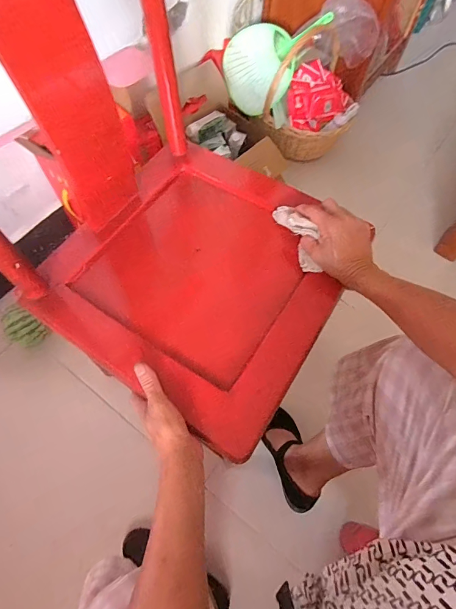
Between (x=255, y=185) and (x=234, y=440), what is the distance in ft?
1.372

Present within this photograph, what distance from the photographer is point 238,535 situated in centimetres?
74.8

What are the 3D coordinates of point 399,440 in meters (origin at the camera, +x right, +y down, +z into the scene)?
(0.223, 0.178, 0.457)

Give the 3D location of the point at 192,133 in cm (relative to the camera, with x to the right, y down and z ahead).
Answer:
(-10.4, -50.3, 103.3)

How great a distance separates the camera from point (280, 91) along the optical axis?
3.581ft

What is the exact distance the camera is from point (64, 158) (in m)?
0.434

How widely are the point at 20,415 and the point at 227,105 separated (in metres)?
1.073

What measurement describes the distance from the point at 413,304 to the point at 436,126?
1524mm

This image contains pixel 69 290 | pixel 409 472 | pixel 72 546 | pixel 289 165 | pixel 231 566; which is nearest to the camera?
pixel 409 472

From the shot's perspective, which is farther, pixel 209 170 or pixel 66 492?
pixel 66 492

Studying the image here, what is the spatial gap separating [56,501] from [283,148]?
119.3 centimetres

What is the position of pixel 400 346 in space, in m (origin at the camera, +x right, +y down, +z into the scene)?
(0.228, 0.056, 0.461)

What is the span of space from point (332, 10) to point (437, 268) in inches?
36.18

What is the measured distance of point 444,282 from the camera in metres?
1.303

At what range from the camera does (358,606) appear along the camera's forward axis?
311mm

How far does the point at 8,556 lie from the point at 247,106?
134.4cm

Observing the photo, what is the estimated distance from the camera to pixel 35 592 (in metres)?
0.757

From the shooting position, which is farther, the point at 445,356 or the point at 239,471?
the point at 239,471

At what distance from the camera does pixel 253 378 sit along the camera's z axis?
0.458 m

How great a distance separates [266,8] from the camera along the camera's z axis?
1.182 meters

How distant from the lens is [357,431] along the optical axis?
0.529 meters

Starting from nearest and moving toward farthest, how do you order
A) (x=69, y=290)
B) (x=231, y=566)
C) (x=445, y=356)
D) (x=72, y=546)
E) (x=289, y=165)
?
(x=445, y=356) → (x=69, y=290) → (x=231, y=566) → (x=72, y=546) → (x=289, y=165)
